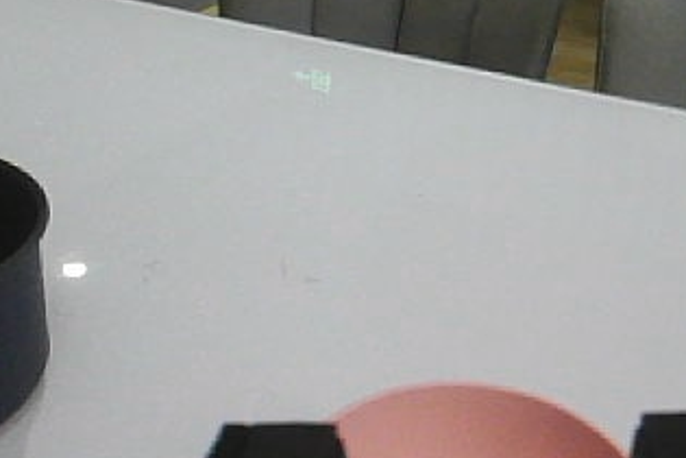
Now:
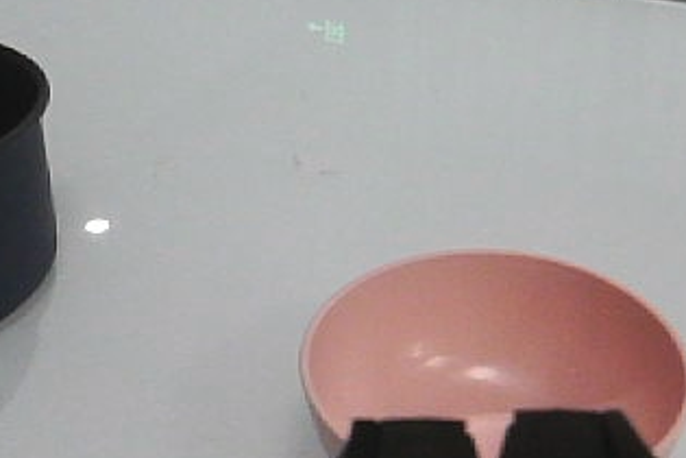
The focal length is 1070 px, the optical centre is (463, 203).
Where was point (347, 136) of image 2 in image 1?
[332, 240]
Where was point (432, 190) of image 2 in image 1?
[412, 301]
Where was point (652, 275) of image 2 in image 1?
[621, 397]
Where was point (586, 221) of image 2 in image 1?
[560, 337]
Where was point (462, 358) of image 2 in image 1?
out of view
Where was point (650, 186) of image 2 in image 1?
[622, 302]
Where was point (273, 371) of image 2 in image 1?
out of view
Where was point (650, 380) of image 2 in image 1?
out of view
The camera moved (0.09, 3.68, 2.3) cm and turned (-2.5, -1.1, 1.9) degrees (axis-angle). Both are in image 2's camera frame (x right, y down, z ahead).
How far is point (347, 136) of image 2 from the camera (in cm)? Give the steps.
In image 1: (332, 240)
Lens distortion: small
Without the rotation = (332, 240) rotated by (2.5, 1.1, -1.9) degrees = (353, 197)
Disparity in y = 197 - 136 = 61 px
Pixels from centre = 197 - 203 = -6 px
Depth = (focal length * move down - pixels from centre * move ahead) / disparity = (1070 * 3.68 - (-6) * 2.3) / 61 = (3937.6 - (-13.8)) / 61 = 3951.4 / 61 = 64.8 cm
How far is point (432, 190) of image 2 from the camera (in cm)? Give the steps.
In image 1: (412, 301)
Lens distortion: small
Without the rotation = (412, 301) rotated by (2.5, 1.1, -1.9) degrees = (435, 255)
Disparity in y = 255 - 190 = 65 px
Pixels from centre = 255 - 203 = 52 px
Depth = (focal length * move down - pixels from centre * move ahead) / disparity = (1070 * 3.68 - 52 * 2.3) / 65 = (3937.6 - 119.6) / 65 = 3818 / 65 = 58.7 cm
